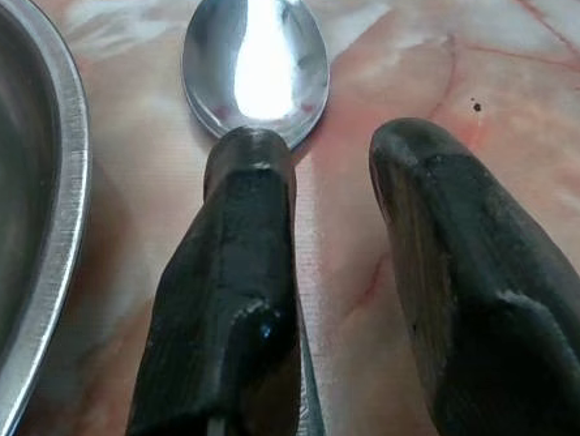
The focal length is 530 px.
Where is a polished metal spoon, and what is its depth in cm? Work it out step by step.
Location: (257, 71)
Edge pixels: (183, 47), (329, 70)
Size in the image = sqrt((329 - 183)**2 + (70 - 47)**2) = 148 px
Real size ~ 4.4 cm
Distance = focal length * real size / size in the image = 530 * 4.4 / 148 = 15.8 cm
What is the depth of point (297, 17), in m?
0.157
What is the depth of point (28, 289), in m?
0.081
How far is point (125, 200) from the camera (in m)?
0.129
